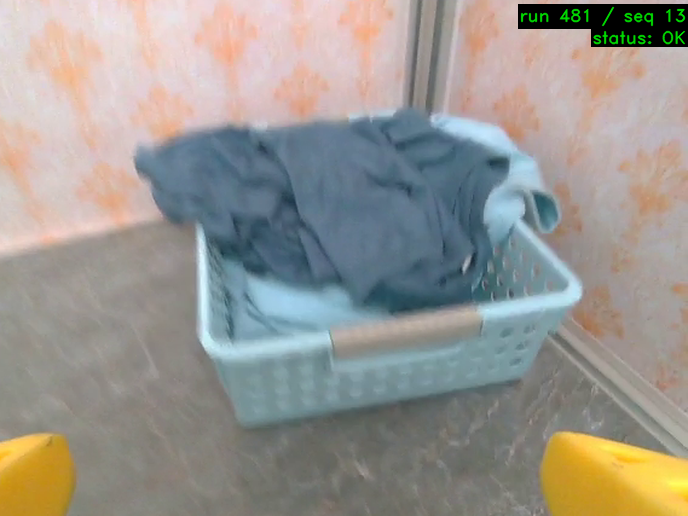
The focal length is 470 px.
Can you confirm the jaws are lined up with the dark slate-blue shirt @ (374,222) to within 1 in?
Nope.
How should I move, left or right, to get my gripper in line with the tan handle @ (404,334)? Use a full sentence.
In this image, the tan handle @ (404,334) sits on the gripper's right.
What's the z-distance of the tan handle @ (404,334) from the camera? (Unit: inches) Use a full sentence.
In this image, the depth of the tan handle @ (404,334) is roughly 9.4 in.
